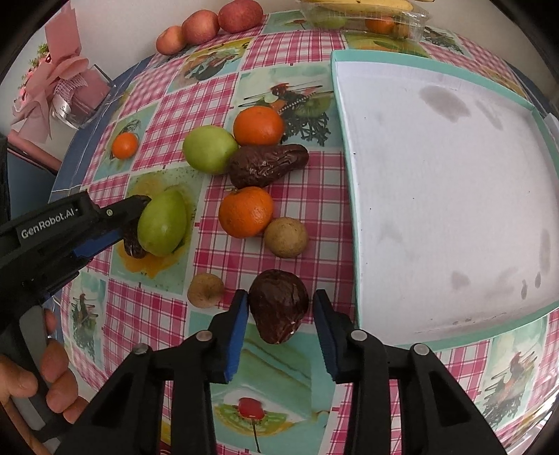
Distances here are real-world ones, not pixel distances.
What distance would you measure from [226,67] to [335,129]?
0.174 m

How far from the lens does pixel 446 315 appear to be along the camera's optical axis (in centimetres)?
10.3

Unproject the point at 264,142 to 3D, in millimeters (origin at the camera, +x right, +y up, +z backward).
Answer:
(-10, 68, -139)

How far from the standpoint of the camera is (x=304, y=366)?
12.1cm

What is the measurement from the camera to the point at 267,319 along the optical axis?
0.108 metres

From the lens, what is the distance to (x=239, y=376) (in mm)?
127

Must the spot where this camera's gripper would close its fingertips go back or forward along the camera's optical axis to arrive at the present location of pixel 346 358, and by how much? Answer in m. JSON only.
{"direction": "back", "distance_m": 0.063}

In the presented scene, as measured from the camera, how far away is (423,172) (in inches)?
4.78

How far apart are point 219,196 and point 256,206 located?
0.176ft

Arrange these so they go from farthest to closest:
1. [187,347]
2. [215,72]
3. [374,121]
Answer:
[215,72] > [374,121] > [187,347]

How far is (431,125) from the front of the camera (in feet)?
0.407

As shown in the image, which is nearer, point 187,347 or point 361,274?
point 187,347

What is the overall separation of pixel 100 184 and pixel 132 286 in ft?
0.566

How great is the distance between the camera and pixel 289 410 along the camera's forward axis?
11.4cm

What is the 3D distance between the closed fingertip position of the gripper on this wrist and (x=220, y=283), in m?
0.041

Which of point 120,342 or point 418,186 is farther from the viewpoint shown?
point 120,342

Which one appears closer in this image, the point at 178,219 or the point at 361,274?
the point at 361,274

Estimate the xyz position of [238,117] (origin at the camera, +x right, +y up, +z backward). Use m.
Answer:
(-0.029, 0.090, -0.138)

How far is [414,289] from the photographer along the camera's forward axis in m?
0.113

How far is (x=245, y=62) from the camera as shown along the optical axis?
0.189m

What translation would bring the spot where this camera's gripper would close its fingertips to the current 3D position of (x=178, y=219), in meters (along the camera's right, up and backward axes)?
(-0.074, 0.051, -0.014)

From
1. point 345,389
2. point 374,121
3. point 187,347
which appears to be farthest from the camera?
point 374,121

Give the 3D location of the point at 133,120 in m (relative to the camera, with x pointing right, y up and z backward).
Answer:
(-0.214, 0.178, -0.226)

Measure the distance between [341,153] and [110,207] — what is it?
17.1 centimetres

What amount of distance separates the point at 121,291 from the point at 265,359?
15.7cm

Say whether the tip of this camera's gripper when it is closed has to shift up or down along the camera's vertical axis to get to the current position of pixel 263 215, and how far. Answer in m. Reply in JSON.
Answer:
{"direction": "up", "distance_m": 0.051}

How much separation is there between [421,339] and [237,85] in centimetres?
27.7
